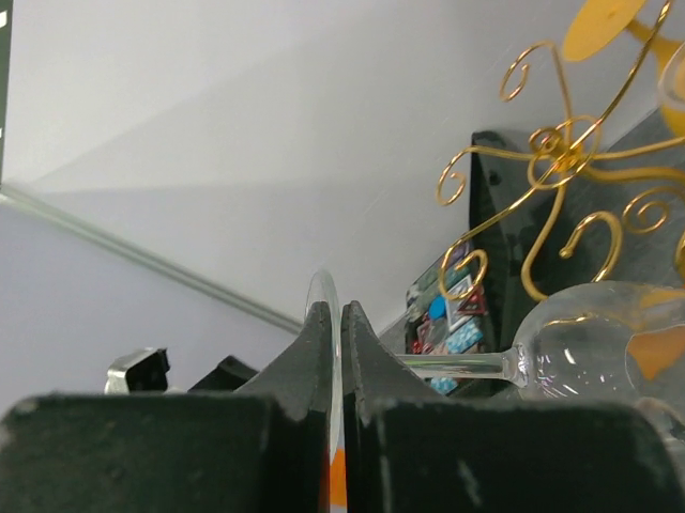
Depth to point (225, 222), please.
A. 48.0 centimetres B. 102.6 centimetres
B.
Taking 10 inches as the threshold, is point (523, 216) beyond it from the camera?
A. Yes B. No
A.
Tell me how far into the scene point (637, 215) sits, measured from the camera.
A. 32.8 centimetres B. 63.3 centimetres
B.
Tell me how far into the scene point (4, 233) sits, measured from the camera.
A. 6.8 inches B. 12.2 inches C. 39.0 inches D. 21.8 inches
C.
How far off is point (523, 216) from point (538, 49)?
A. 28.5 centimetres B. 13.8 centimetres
A.
